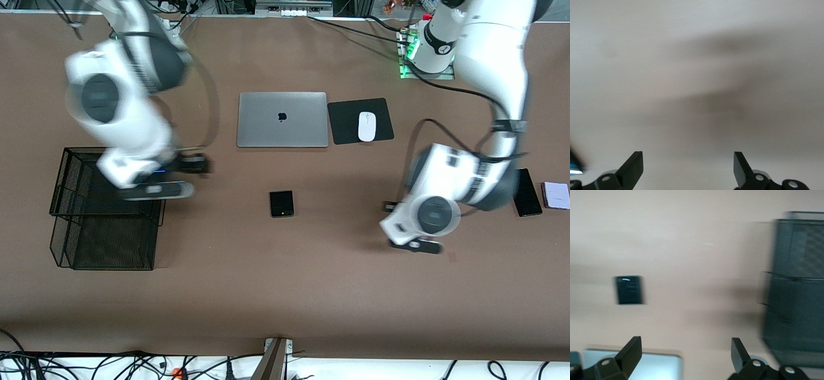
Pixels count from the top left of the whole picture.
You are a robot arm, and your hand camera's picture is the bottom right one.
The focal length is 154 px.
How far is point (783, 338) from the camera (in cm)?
34.2
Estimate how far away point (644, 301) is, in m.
0.446
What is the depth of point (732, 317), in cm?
43.9
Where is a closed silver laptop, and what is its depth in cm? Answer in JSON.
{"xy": [658, 366], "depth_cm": 47.6}
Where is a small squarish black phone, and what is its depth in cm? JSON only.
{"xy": [628, 290], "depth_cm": 44.3}
